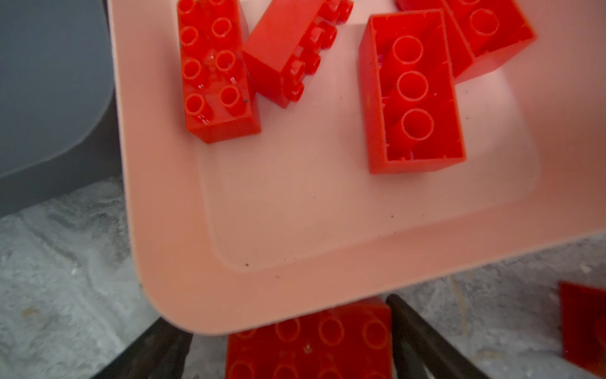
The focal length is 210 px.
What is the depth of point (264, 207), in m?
0.11
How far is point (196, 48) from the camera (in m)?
0.10
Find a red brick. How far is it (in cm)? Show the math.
Pixel: (311, 344)
Opposite edges: (228, 338), (391, 338)
Size in pixels = 391 − 228 = 163 px
True size ≈ 6.3 cm
Distance = focal length × true size / size in pixels = 210 × 6.3 / 163 = 8.1 cm
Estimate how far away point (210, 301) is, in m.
0.07
